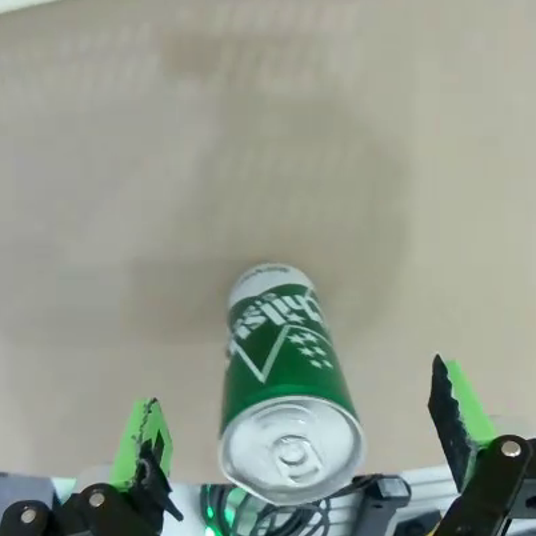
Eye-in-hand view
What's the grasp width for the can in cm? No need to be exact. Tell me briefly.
About 5 cm, judging by the image.
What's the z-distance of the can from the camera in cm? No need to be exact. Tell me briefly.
I'd estimate 16 cm.
